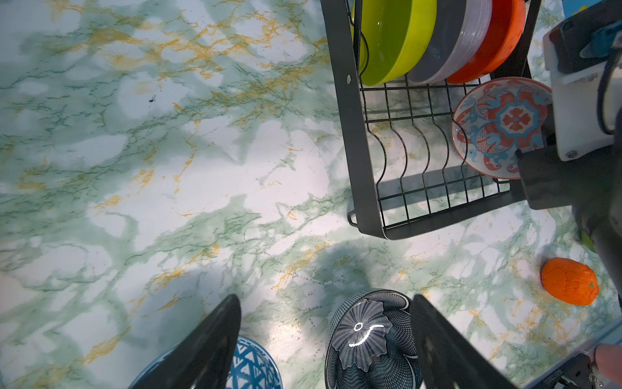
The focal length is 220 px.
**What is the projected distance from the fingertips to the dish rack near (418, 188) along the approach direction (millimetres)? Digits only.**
215

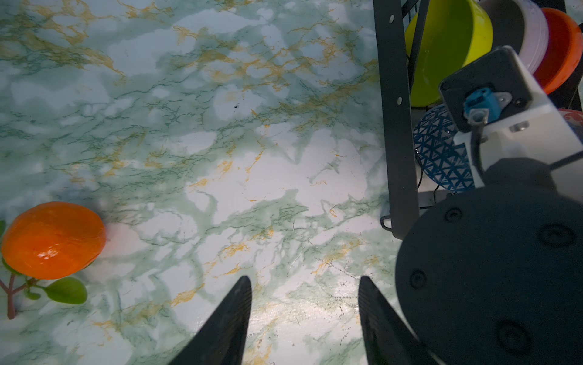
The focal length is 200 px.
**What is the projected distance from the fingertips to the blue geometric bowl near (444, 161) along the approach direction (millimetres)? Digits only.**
171

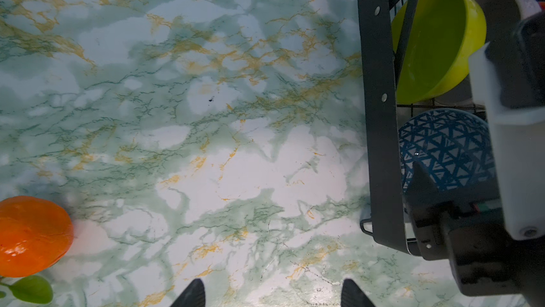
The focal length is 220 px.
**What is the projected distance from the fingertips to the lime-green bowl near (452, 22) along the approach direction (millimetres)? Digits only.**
193

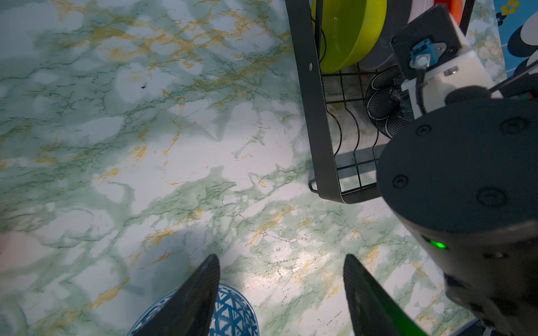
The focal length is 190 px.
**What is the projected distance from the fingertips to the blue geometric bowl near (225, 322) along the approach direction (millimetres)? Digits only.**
37

